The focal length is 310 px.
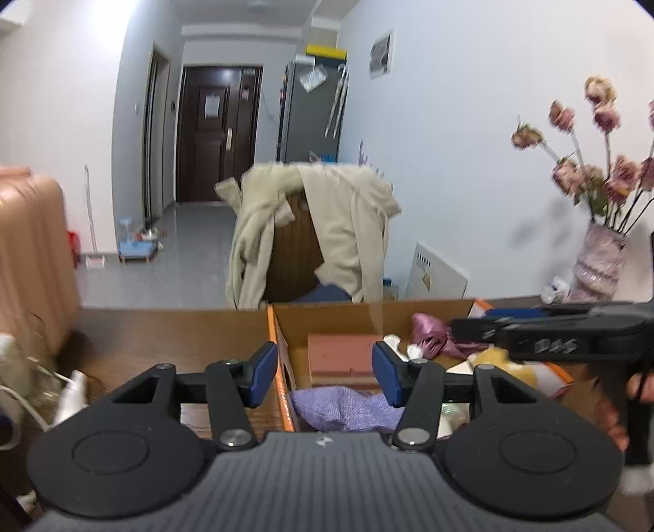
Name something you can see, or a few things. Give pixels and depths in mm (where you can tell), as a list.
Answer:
- dark wooden table (163, 340): 379 mm
- lilac knitted pouch (347, 409): 244 mm
- orange-rimmed cardboard box (282, 368)
- small bottle (69, 393)
- flower vase (596, 262)
- beige coat (319, 229): 972 mm

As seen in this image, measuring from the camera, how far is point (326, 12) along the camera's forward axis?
2387 mm

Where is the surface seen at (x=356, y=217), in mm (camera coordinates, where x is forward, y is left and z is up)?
(982, -99, 182)

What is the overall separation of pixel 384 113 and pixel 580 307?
1.951 metres

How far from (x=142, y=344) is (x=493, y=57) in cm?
136.8

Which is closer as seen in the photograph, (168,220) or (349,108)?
(349,108)

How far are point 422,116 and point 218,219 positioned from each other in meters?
2.838

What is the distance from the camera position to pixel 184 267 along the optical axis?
7.380 ft

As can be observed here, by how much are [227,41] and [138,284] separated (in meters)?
3.656

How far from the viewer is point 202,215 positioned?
366.7 centimetres

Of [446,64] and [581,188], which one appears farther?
[446,64]

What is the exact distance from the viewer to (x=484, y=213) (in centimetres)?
101.9

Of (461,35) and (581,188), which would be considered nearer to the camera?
(581,188)

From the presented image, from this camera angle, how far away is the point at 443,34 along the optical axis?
1068 millimetres

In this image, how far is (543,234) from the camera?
2.474 feet

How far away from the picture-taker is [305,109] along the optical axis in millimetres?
2523

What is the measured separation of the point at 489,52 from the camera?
829 mm

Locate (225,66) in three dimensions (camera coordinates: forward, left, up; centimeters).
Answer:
(345.8, 143.4, 294.4)
